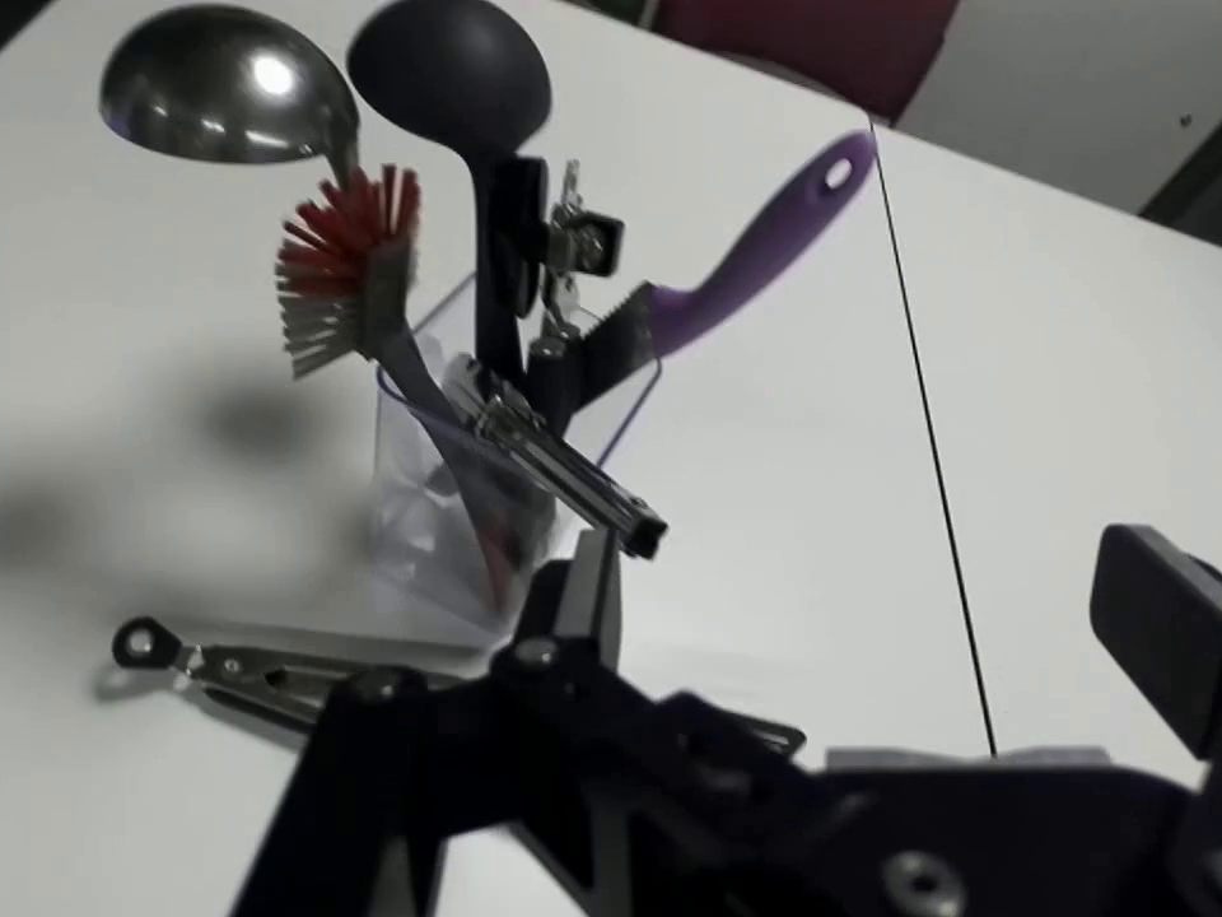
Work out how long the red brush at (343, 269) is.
The maximum extent of the red brush at (343, 269) is roughly 73 millimetres.
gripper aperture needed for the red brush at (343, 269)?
A grasp on the red brush at (343, 269) requires a jaw opening of about 48 millimetres.
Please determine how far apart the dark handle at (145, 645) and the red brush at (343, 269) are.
The 3D distance between the dark handle at (145, 645) and the red brush at (343, 269) comes to 227 millimetres.
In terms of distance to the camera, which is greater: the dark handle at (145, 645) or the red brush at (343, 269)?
Of the dark handle at (145, 645) and the red brush at (343, 269), the more remote from the camera is the dark handle.
